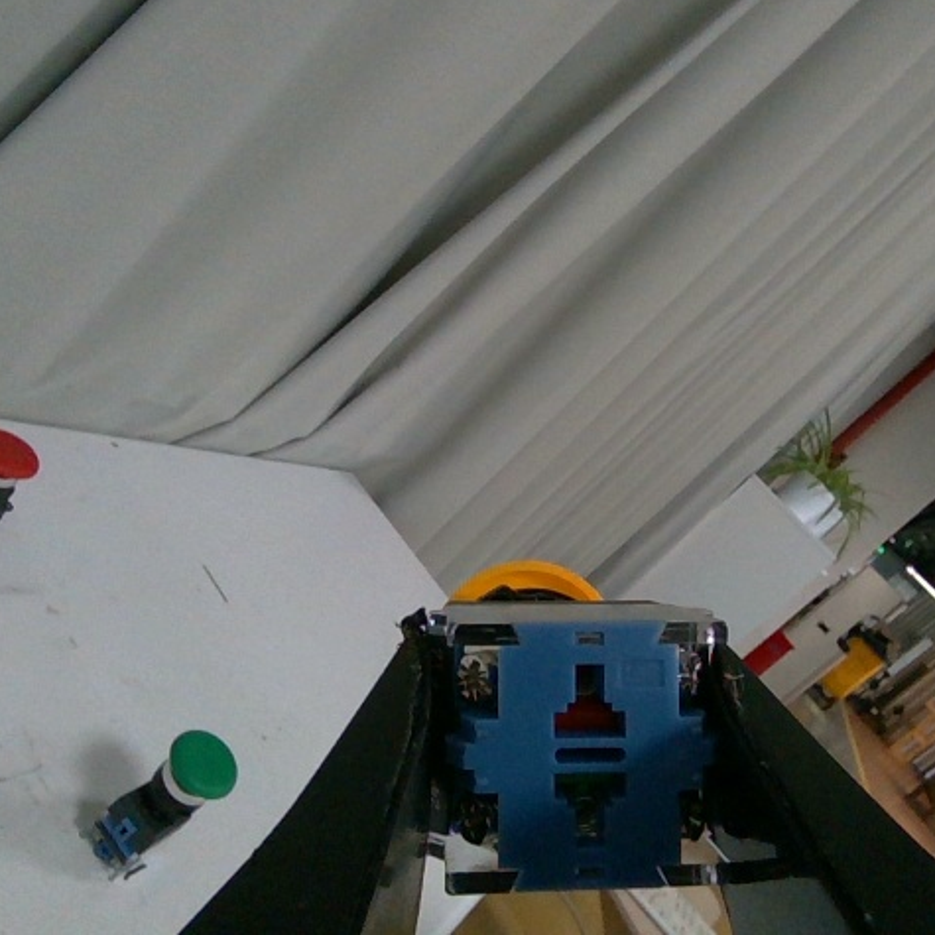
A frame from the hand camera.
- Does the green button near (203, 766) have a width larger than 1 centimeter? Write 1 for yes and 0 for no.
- 1
